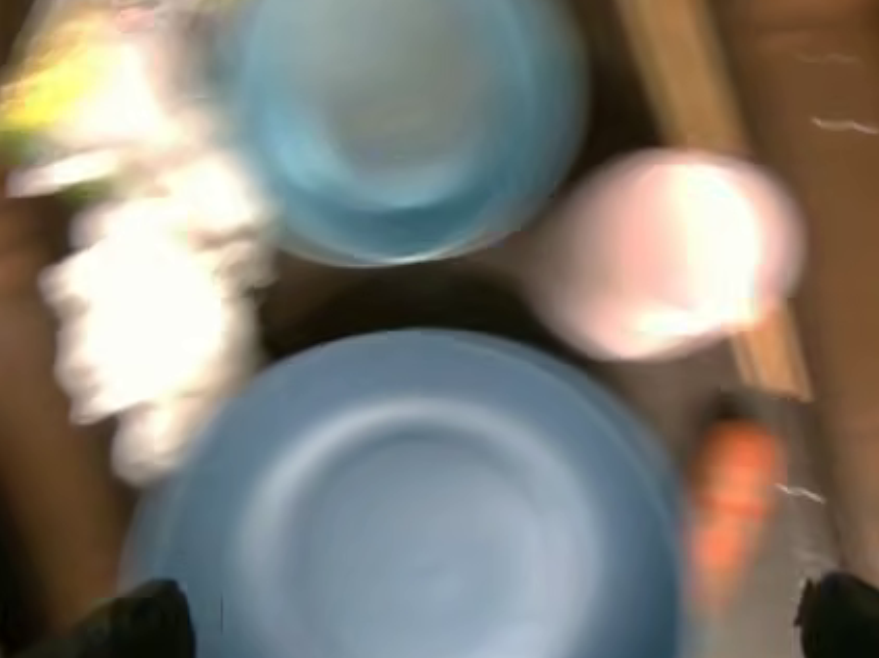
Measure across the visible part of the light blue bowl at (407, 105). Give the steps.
Physical size ≈ 13.4 cm
Edge pixels: (238, 132), (578, 132)
Size in pixels = 578 - 238 = 340 px
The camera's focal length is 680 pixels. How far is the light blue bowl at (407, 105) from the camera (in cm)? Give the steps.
Depth = focal length * physical size / size in pixels = 680 * 13.4 / 340 = 26.8 cm
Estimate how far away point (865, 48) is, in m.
0.283
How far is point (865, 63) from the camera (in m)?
0.283
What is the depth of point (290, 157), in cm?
26.3
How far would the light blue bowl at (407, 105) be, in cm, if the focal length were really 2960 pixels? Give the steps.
Depth = focal length * physical size / size in pixels = 2960 * 13.4 / 340 = 116.7 cm
